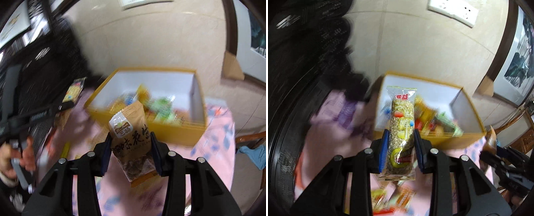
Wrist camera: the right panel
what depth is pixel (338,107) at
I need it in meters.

0.339 m

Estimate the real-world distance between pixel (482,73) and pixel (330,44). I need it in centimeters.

59.8 cm

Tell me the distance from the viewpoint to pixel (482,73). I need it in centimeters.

34.2 cm

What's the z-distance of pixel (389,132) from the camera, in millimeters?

115 mm

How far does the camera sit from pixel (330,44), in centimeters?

20.9 cm

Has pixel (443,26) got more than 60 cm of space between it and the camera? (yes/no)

No

